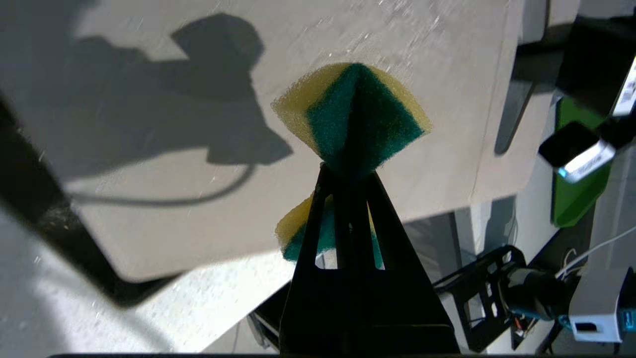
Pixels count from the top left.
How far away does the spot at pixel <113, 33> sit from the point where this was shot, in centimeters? 17.5 cm
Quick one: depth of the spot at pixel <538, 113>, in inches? 10.7 in
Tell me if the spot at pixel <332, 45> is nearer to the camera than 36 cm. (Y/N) Y
